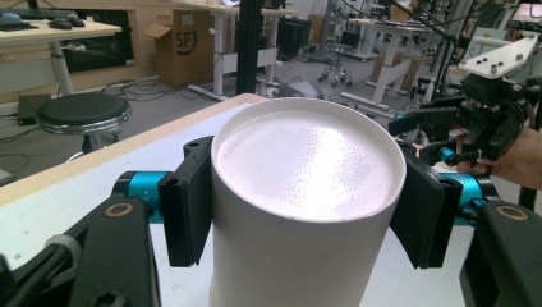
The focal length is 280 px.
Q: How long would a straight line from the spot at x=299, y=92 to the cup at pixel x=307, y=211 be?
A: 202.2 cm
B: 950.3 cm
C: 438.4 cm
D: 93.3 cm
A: A
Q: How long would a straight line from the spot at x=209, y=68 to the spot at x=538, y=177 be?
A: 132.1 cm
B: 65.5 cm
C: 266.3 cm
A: C
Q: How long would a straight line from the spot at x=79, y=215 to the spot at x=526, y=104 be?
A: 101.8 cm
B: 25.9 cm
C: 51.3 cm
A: C
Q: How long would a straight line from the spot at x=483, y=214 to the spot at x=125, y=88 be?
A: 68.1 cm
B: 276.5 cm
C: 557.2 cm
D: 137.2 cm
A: B
